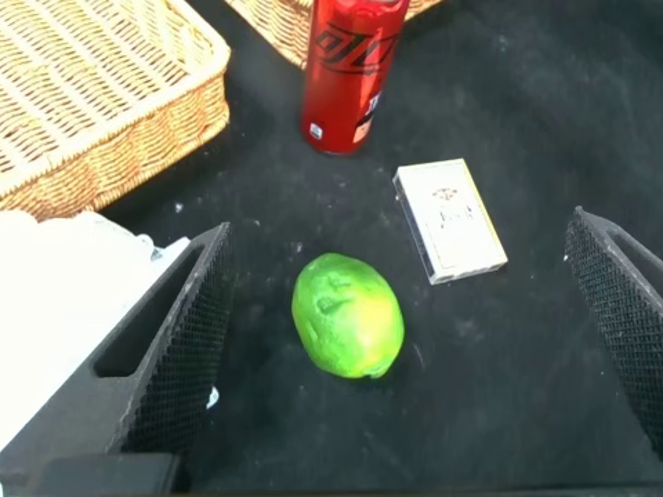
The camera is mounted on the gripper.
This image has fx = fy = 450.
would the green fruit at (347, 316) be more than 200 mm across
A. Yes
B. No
B
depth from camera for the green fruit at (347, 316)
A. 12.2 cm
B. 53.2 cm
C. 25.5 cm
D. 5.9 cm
C
